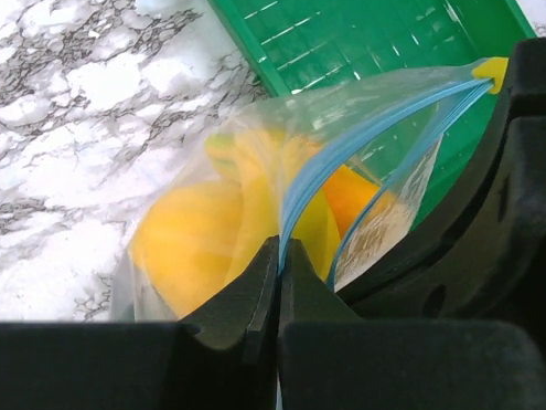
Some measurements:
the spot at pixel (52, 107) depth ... 14.1 inches
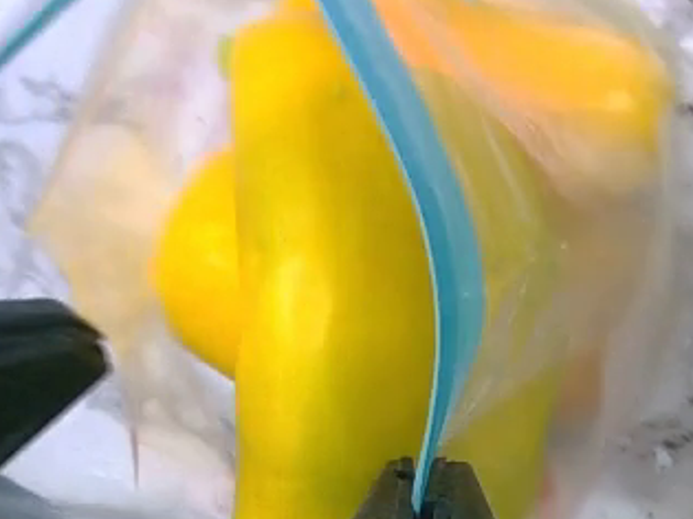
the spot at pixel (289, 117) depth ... 6.0 inches
